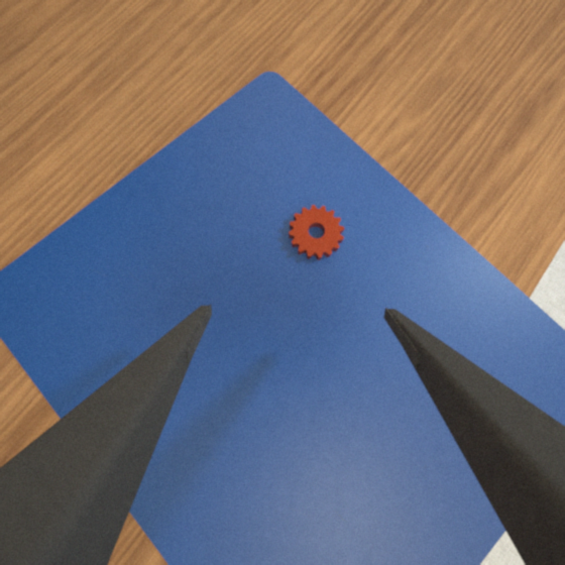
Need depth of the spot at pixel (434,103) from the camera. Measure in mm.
About 254mm.
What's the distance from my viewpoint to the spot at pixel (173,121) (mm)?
About 246mm.
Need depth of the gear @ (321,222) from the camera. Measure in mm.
About 218mm.
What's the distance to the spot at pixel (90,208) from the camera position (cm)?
About 22.6cm.
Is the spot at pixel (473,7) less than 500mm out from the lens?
Yes.
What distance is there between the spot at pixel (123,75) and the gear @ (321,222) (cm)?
About 21.9cm.
